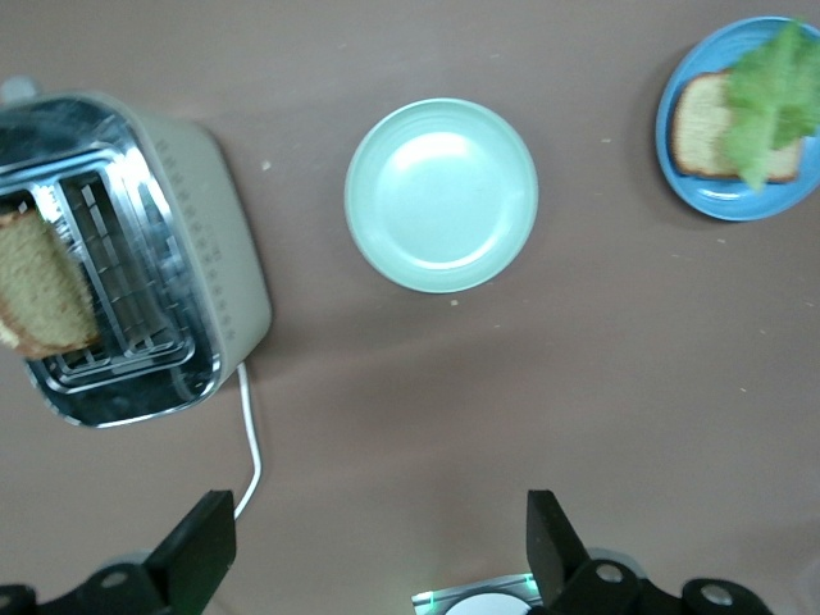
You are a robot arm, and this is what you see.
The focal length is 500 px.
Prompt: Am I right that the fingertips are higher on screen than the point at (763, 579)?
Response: Yes.

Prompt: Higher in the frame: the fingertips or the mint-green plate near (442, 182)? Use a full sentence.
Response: In the frame, the mint-green plate near (442, 182) appears higher than the fingertips.

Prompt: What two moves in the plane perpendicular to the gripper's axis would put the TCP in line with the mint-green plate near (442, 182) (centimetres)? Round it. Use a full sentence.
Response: In gripper coordinates, pointing the fingers straight at the mint-green plate near (442, 182) calls for a shift of 4 cm right and 17 cm up.

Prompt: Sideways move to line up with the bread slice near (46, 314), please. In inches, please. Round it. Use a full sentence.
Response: The lateral move that lines the hand up with the bread slice near (46, 314) is 10 in left.

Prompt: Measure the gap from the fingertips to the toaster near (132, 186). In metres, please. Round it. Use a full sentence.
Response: The straight-line distance between the gripper tips and the toaster near (132, 186) is 0.31 m.

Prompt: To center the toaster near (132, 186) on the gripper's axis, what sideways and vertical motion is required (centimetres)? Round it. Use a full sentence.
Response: The sideways and vertical offset from the gripper's axis to the toaster near (132, 186) is 19 cm left and 14 cm up.

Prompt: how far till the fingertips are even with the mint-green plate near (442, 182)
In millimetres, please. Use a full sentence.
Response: For the fingertips to be even with the mint-green plate near (442, 182), the arm must advance 384 mm.

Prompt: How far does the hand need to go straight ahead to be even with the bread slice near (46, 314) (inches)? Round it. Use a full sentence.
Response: The along-axis distance from the fingertips to the bread slice near (46, 314) works out to 8 in.

